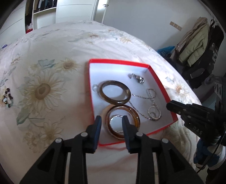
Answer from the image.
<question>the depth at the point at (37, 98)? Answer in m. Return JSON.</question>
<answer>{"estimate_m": 0.153}</answer>
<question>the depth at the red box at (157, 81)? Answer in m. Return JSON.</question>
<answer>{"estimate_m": 0.248}</answer>
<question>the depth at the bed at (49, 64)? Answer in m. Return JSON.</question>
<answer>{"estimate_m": 0.202}</answer>
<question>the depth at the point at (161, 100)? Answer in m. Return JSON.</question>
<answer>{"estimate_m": 0.231}</answer>
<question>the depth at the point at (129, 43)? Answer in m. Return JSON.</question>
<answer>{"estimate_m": 0.380}</answer>
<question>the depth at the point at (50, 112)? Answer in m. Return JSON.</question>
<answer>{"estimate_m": 0.148}</answer>
